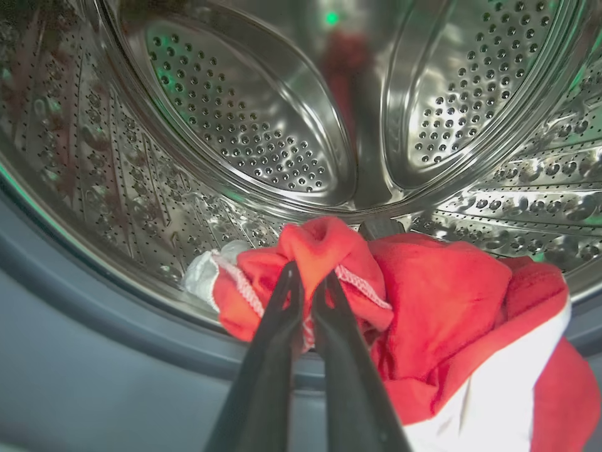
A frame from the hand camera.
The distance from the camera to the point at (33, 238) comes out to six inches.
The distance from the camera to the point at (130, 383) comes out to five inches.
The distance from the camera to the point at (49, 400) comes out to five inches.
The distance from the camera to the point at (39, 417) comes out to four inches.
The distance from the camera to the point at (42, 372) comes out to five inches.
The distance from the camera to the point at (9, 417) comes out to four inches.
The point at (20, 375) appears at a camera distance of five inches.
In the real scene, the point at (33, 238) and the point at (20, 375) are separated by three inches, point to point.
